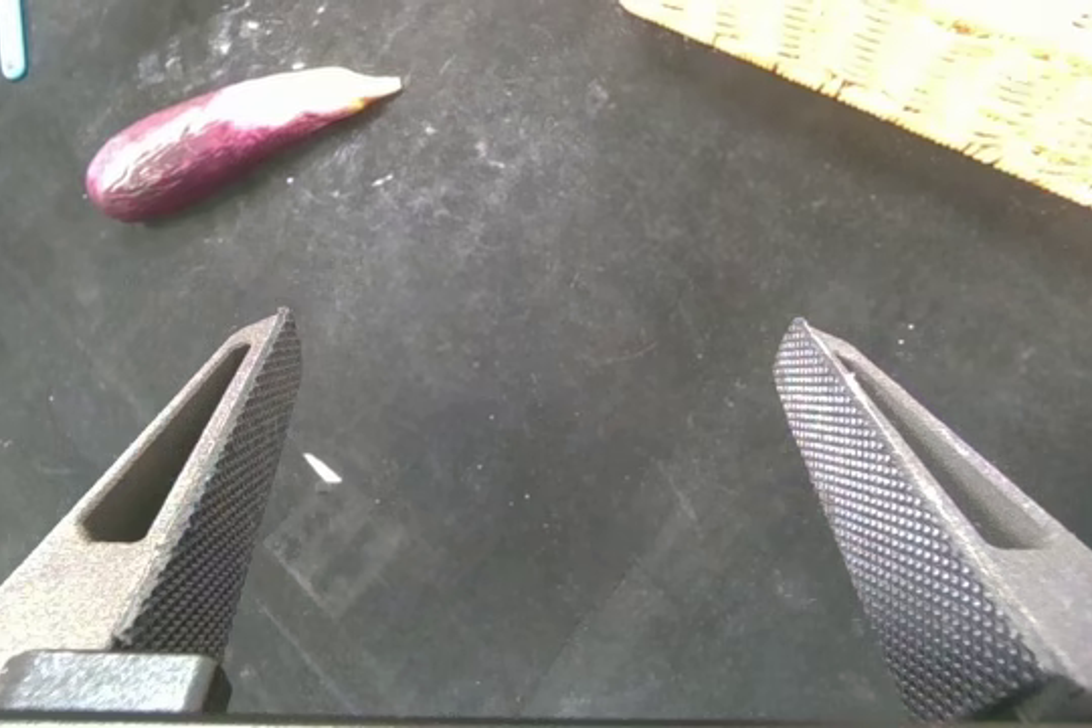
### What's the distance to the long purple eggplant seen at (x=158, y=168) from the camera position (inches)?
13.2in

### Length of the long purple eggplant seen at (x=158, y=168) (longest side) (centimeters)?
15.1cm

